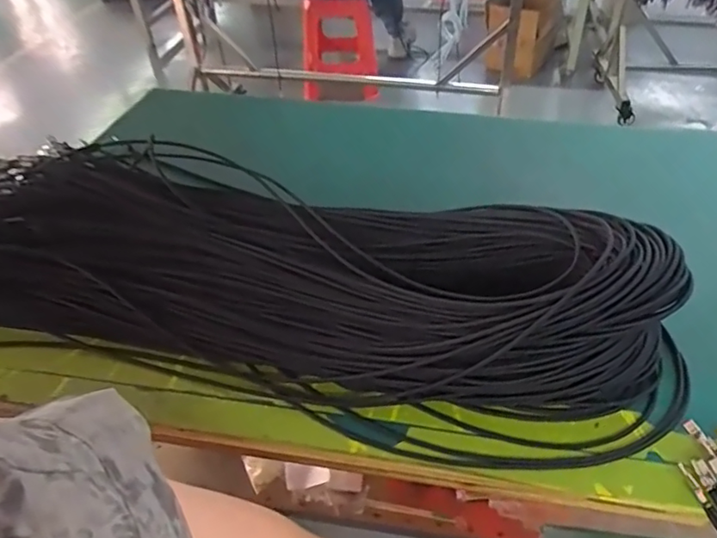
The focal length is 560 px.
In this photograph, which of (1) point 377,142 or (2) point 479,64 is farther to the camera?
(2) point 479,64

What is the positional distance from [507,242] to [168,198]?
0.38 metres

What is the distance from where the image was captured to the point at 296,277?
0.55 metres

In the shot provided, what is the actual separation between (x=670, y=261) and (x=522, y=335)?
0.14 metres

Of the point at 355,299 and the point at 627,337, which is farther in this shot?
the point at 355,299

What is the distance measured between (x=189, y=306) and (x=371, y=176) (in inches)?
23.08

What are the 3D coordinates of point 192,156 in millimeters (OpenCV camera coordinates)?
(-207, -144, 750)

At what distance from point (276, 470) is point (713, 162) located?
29.86 inches

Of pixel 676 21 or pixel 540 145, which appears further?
pixel 676 21

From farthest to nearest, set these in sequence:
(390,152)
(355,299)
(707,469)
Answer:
(390,152), (355,299), (707,469)

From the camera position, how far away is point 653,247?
440 mm

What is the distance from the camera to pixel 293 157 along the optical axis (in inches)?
40.11

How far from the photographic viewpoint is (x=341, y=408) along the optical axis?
489mm

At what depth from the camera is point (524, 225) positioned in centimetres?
52.9

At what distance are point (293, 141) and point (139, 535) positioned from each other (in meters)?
0.79

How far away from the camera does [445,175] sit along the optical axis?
1053 millimetres

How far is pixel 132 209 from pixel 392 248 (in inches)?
11.57

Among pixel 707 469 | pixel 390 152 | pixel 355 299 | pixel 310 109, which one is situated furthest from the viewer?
pixel 390 152

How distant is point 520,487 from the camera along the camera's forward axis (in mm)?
433

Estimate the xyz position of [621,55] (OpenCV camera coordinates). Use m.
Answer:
(1.183, -0.958, 2.418)

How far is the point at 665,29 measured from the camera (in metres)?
2.30

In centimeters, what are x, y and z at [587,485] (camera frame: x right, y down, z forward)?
(18.0, 17.0, 42.4)

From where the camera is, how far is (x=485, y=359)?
1.428ft
